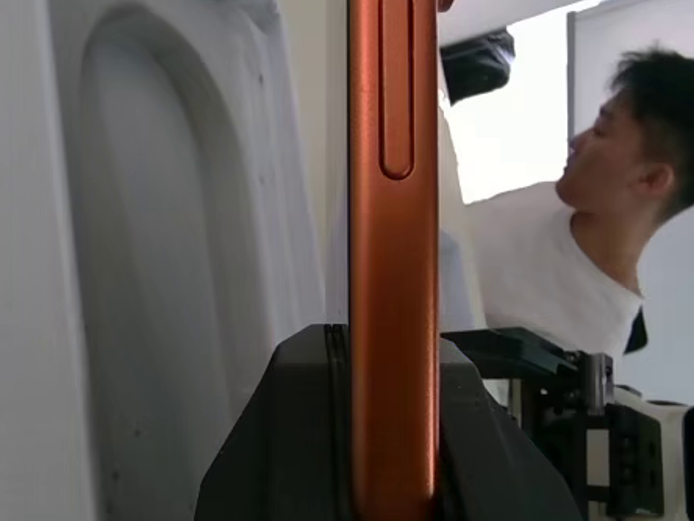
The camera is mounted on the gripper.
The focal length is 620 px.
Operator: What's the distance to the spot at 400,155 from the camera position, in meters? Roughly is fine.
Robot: 0.06 m
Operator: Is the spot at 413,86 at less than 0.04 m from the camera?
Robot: nope
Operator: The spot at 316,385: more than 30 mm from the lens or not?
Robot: yep
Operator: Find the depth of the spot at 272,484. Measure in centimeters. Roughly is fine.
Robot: 6 cm
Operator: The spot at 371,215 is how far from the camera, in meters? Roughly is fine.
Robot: 0.06 m
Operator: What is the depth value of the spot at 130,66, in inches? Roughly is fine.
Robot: 6 in
